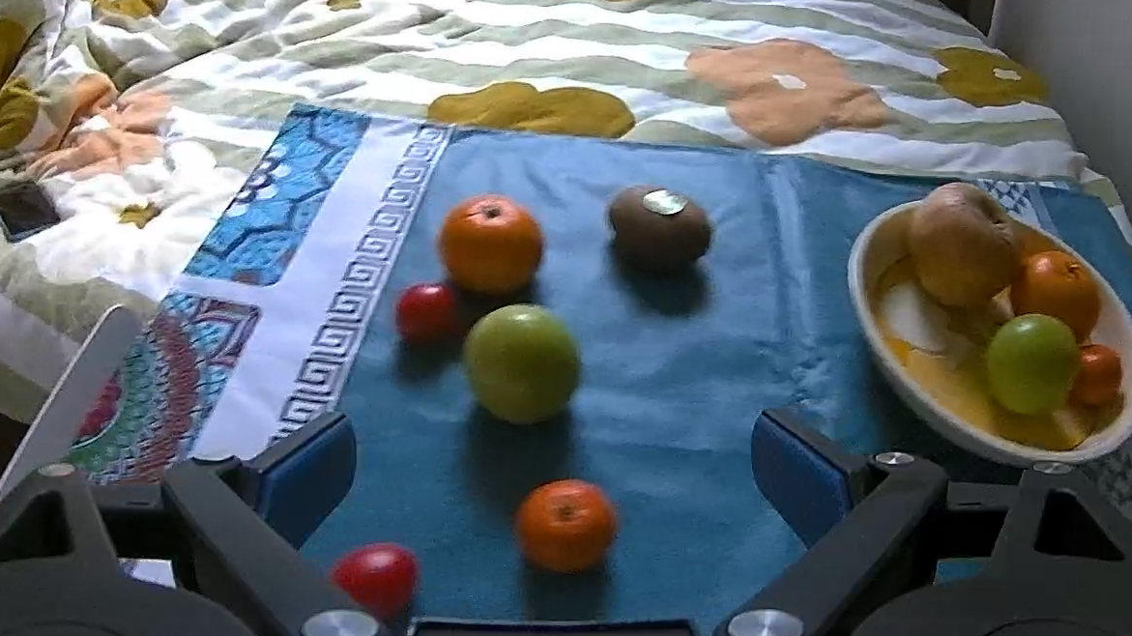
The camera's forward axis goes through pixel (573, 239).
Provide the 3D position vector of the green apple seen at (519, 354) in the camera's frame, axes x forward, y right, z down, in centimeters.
(31.4, -1.5, 4.2)

